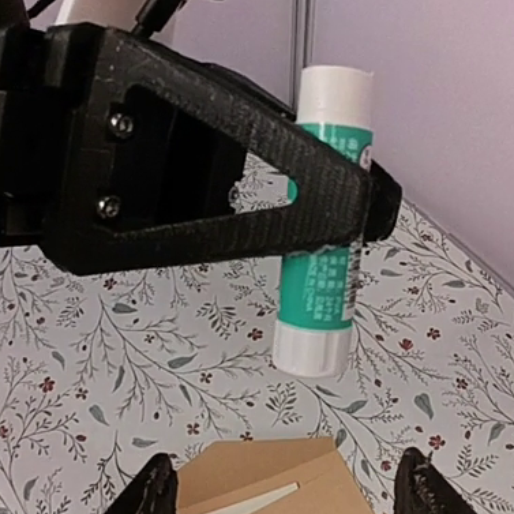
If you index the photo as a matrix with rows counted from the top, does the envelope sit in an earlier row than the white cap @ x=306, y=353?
no
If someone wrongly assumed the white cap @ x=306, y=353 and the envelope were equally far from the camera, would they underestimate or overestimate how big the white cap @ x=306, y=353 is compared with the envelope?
overestimate
